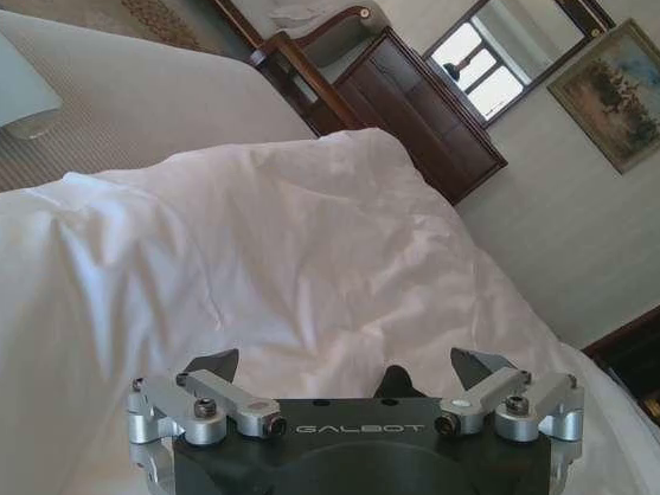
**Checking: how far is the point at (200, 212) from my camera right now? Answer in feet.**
1.2 ft

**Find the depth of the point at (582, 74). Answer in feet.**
10.3 ft

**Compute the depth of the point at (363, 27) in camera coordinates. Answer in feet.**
9.4 ft

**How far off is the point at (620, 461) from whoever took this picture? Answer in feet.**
3.4 ft

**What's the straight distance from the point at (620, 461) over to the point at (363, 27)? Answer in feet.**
8.6 ft

